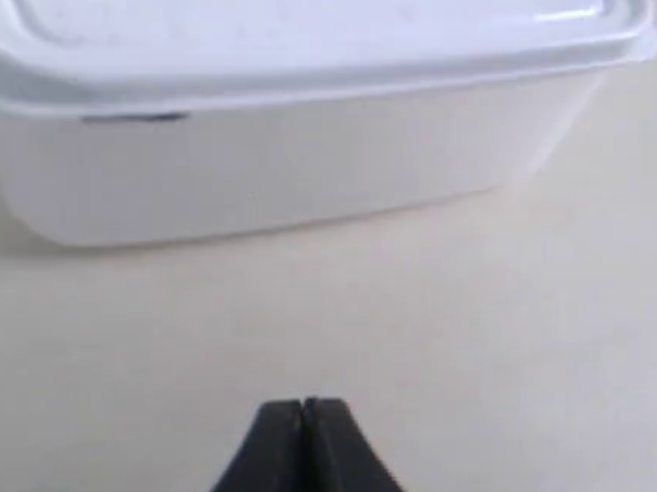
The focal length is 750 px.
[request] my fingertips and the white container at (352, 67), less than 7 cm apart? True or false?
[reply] false
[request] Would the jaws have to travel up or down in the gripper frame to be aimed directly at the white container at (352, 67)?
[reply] up
